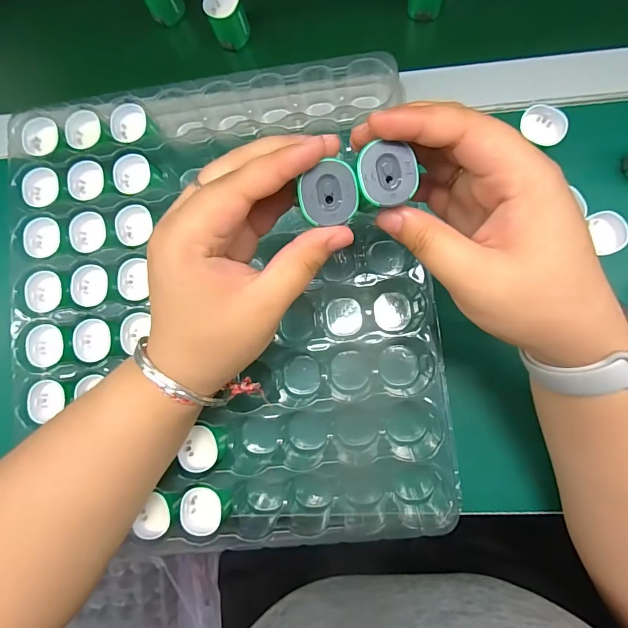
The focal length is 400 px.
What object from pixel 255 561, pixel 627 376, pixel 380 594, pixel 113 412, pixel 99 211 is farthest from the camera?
pixel 255 561

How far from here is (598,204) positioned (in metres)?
0.308

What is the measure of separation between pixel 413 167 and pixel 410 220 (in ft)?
0.080

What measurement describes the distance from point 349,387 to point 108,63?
149.6cm

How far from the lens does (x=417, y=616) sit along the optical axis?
21.8 cm

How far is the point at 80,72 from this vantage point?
1.257 meters

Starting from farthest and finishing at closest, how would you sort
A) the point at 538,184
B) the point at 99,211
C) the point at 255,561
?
the point at 255,561, the point at 99,211, the point at 538,184

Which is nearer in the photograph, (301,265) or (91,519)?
(301,265)

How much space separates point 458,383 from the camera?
1.036 feet

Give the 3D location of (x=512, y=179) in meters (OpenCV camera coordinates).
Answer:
(0.081, -0.055, 0.163)

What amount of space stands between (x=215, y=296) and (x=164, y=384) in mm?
61

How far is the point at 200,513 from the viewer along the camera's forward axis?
0.285 metres

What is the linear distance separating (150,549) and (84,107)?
1.043 feet

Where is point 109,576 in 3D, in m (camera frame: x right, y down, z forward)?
(-0.304, 0.389, 0.615)

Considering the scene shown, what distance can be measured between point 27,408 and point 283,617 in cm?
22.1

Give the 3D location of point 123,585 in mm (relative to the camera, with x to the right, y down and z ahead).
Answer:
(-281, 398, 608)

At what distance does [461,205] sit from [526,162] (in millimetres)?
49

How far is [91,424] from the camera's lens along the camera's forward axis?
212mm

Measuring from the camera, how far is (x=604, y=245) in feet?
0.877

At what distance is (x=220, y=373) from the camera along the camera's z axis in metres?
0.206

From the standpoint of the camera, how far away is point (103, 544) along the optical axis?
23.9 cm

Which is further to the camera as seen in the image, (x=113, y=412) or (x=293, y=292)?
(x=113, y=412)

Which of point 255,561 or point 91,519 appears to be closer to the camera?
point 91,519
